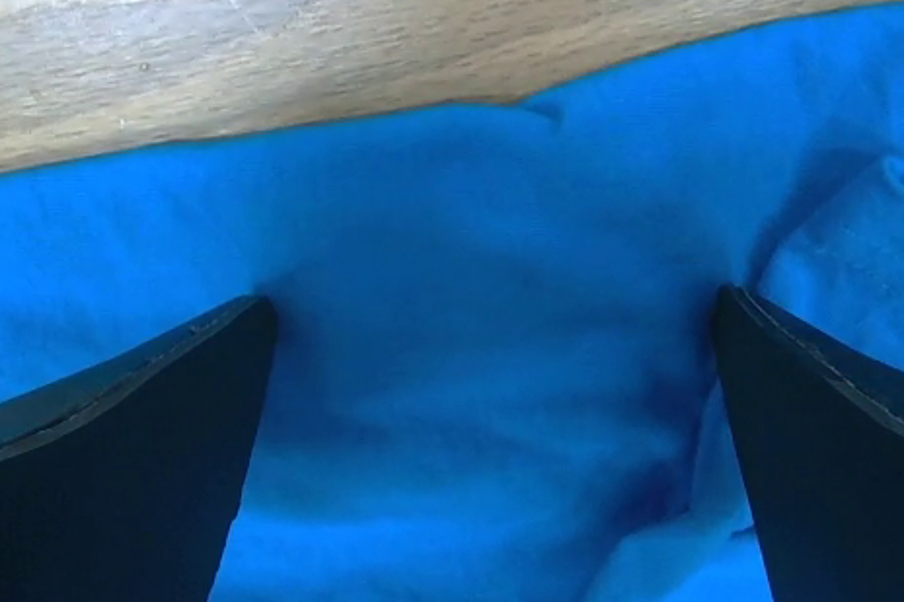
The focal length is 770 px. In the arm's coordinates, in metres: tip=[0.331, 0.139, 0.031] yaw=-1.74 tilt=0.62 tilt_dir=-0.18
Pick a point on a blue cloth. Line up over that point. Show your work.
Blue cloth: pixel (495, 486)
Spot straight below the gripper: (491, 308)
Offset right in the image ≈ -0.001 m
Offset up in the image ≈ -0.039 m
Image right, in the arm's axes = (cos(yaw), sin(yaw)) = (cos(-1.74), sin(-1.74)) = (-0.168, -0.986)
Image up, in the arm's axes = (-sin(yaw), cos(yaw)) = (0.986, -0.168)
Move = offset right * image right + offset up * image up = -0.001 * (-0.168, -0.986) + (-0.039) * (0.986, -0.168) = (-0.038, 0.008) m
Target = tip + move = (0.331, 0.139) + (-0.038, 0.008) = (0.293, 0.147) m
Distance to move = sqrt((-0.038)^2 + 0.008^2) = 0.039 m
Already lined up (within 0.02 m)? 0.039 >= 0.02, so no
